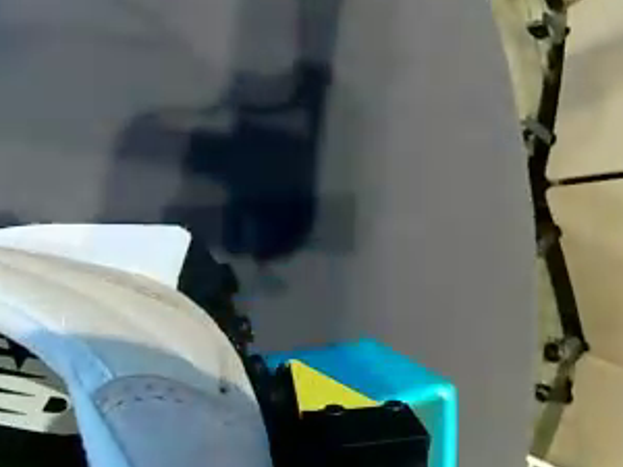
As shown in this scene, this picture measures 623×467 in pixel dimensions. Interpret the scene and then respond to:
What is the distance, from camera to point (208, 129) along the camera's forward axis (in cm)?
38.3

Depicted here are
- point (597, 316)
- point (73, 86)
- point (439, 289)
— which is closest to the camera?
point (73, 86)

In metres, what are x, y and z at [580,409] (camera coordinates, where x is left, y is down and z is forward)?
(-1.034, 0.681, 1.343)

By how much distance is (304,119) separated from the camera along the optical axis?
40.9 cm

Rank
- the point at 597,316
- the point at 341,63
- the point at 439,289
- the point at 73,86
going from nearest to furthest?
1. the point at 73,86
2. the point at 341,63
3. the point at 439,289
4. the point at 597,316

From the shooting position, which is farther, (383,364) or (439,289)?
(439,289)

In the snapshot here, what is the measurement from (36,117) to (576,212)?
1427 mm

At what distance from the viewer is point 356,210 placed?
1.394 ft

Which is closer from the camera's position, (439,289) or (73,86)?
(73,86)

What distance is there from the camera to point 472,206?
1.530 feet

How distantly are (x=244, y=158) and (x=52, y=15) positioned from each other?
242mm

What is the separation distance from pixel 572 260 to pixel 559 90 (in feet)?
2.256

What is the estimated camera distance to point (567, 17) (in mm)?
1397

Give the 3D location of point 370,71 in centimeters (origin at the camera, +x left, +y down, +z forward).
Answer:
(-6.4, -16.5, 42.9)

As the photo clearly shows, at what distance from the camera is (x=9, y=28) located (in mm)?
320

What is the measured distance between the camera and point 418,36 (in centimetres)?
44.7

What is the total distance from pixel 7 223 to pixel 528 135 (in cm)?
154.9

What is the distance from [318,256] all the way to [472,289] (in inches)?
7.37

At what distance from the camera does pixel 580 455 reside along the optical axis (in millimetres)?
1240

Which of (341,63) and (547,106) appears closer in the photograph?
(341,63)

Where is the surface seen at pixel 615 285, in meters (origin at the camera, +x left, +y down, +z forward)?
(-0.979, 0.186, 1.154)

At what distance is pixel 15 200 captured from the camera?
33.1cm

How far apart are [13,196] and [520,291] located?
0.557 metres
